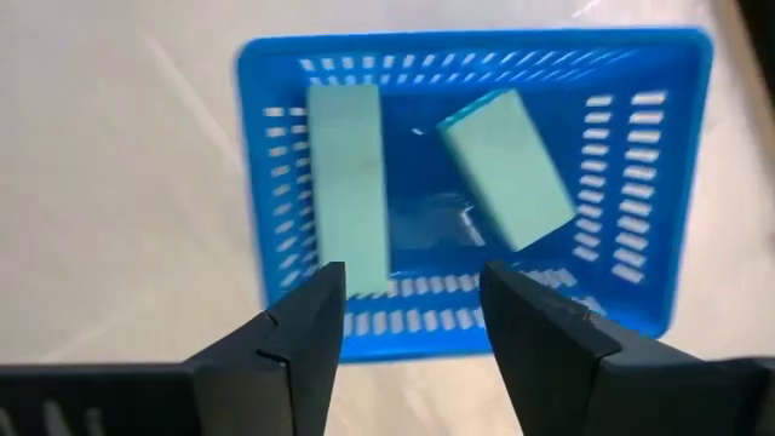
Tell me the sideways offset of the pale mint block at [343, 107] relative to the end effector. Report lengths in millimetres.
Left: 27 millimetres
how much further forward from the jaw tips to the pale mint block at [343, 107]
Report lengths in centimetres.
Around 6.5 centimetres
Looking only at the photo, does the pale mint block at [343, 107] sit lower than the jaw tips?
No
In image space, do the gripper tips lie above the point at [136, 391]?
Yes
